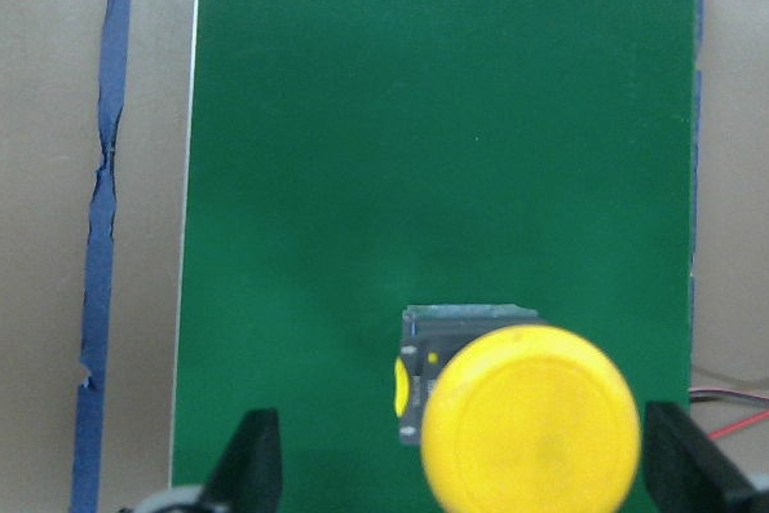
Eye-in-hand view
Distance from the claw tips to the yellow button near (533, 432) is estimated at 5.3 centimeters.
